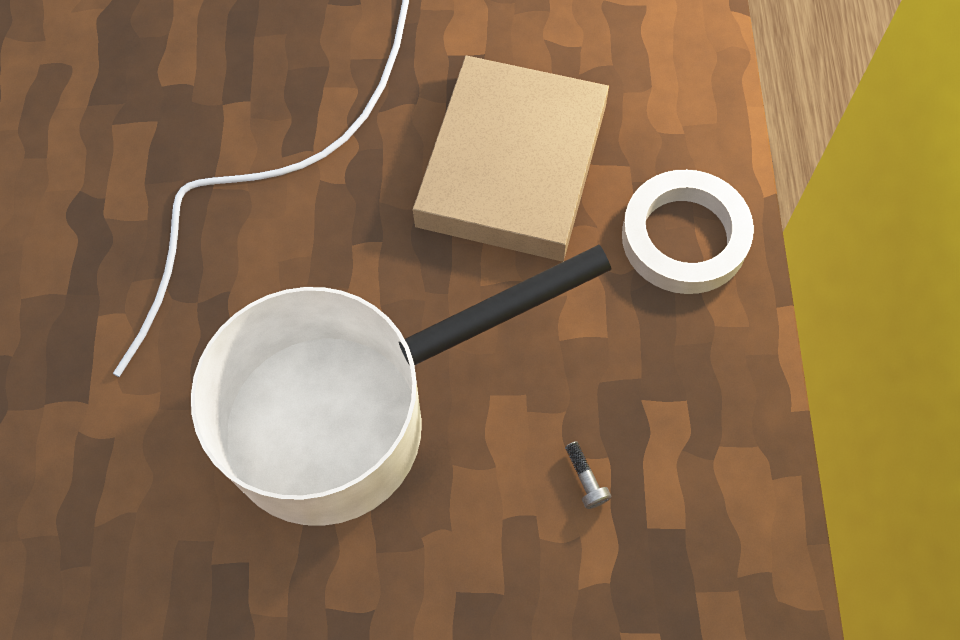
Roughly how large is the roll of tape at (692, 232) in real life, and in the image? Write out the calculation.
True span: about 11.1 cm
Opposite edges: (625, 216), (749, 247)
Span in the image = sqrt((749 - 625)^2 + (247 - 216)^2) = 128 px
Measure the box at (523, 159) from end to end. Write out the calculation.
True span: about 13.9 cm
Opposite edges: (438, 136), (586, 176)
Span in the image = sqrt((586 - 438)^2 + (176 - 136)^2) = 153 px
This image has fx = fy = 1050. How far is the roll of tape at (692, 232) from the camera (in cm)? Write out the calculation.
Distance from the camera = focal length * true span / span in the image = 1050 * 11.1 / 128 = 91.1 cm
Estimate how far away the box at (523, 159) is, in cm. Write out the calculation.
Distance from the camera = focal length * true span / span in the image = 1050 * 13.9 / 153 = 95.4 cm
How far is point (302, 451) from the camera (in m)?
0.865
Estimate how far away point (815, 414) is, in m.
1.464
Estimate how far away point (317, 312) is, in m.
0.859
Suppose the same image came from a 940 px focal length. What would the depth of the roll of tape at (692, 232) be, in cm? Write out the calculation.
Distance from the camera = focal length * true span / span in the image = 940 * 11.1 / 128 = 81.5 cm
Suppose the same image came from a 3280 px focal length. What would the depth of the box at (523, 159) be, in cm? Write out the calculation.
Distance from the camera = focal length * true span / span in the image = 3280 * 13.9 / 153 = 298.0 cm
